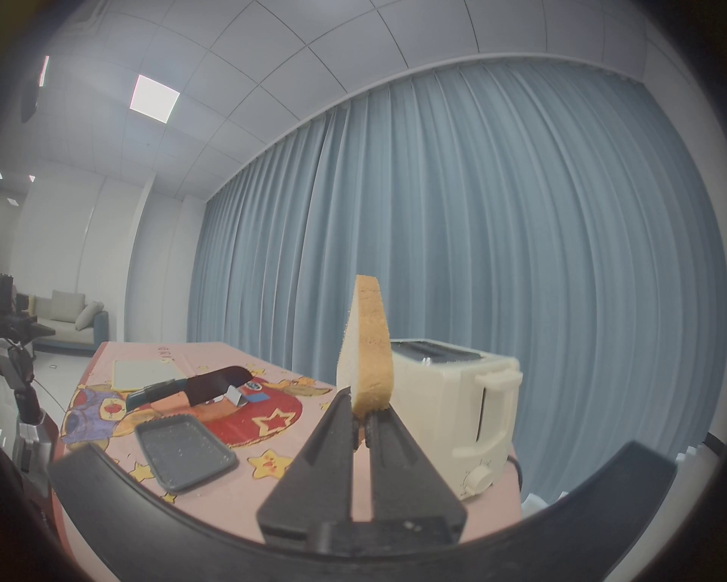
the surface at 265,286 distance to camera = 57.7 in
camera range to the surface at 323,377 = 42.8 in
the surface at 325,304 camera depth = 44.7 in
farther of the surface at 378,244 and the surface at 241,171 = the surface at 241,171
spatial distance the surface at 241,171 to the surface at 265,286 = 79.9 in
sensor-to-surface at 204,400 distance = 11.4 in
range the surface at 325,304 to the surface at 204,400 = 33.9 in
